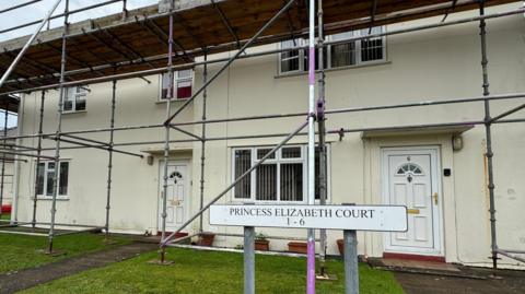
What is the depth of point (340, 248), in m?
6.635
